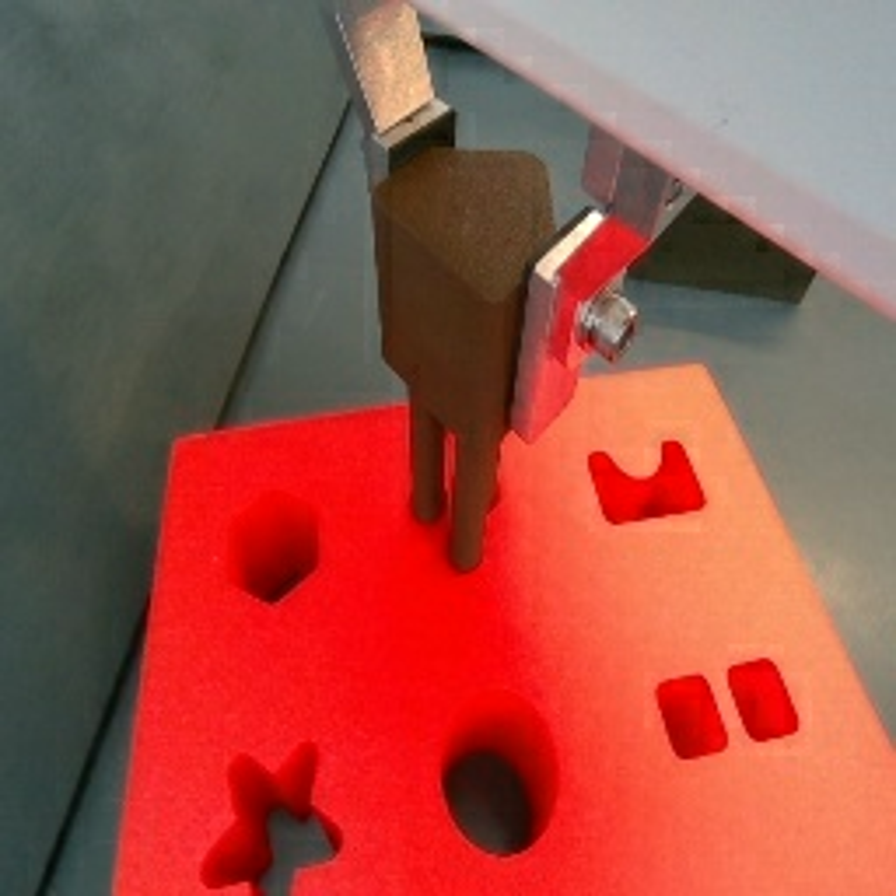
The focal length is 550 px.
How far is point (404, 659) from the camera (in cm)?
17.8
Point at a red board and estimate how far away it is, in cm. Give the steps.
Position in the image: (670, 687)
Endpoints: (152, 631), (834, 631)
Apparent size = 834 - 152 = 682 px
Real size ≈ 23.0 cm
Depth = focal length · real size / apparent size = 550 · 23.0 / 682 = 18.5 cm
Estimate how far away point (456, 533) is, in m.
0.175
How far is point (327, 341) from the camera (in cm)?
31.7
